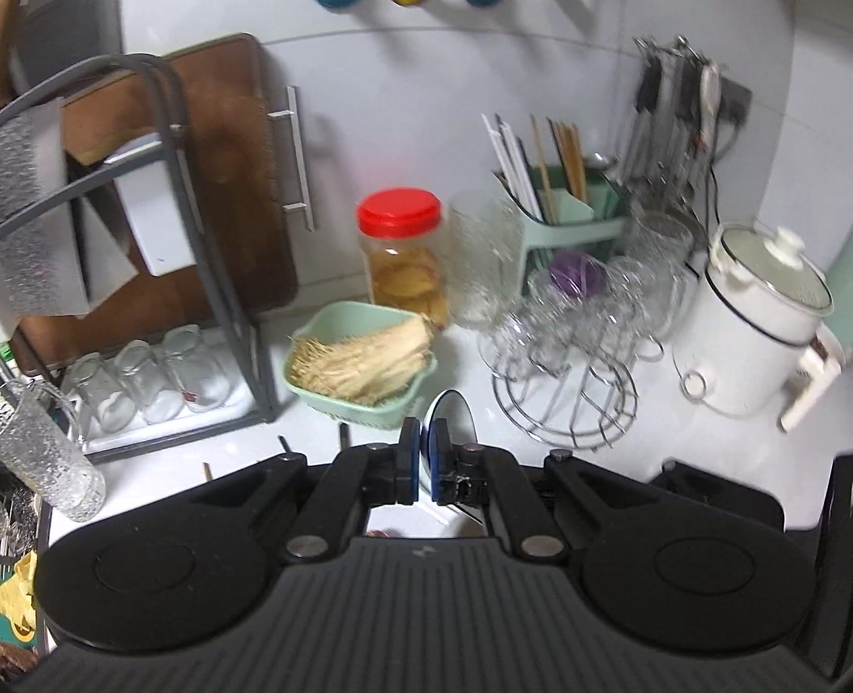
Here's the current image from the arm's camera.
Would the horizontal pixel coordinate of the centre be larger than that of the white electric pot seen at 762,301?
A) yes B) no
=> B) no
If you cut the photo in half but wanted to keep the part of the white electric pot seen at 762,301, which half would you throw away, right or left?
A) left B) right
=> A) left
